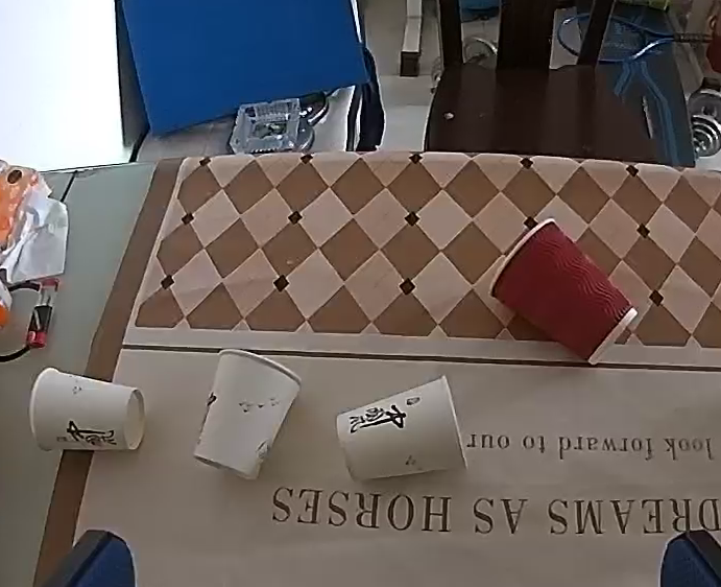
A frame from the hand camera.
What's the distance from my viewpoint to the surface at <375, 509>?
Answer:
Around 494 millimeters.
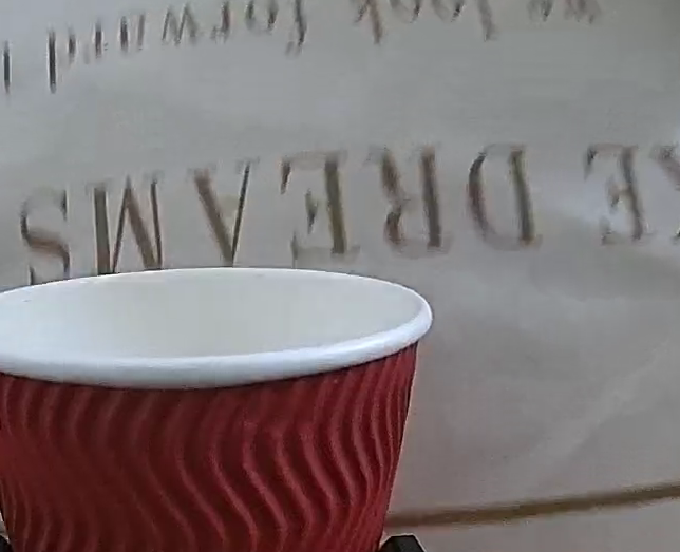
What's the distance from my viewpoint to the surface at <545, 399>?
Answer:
Around 180 millimeters.
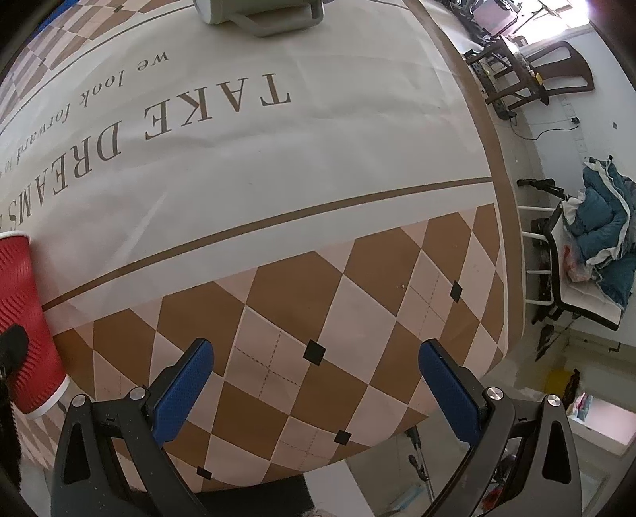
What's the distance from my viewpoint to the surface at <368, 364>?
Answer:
Around 162 millimeters.
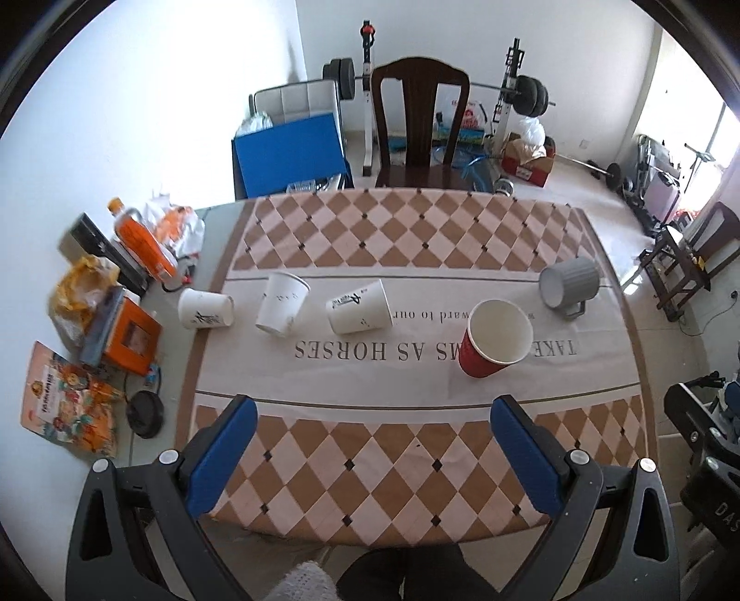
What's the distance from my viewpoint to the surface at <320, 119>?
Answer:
Around 995 millimeters.
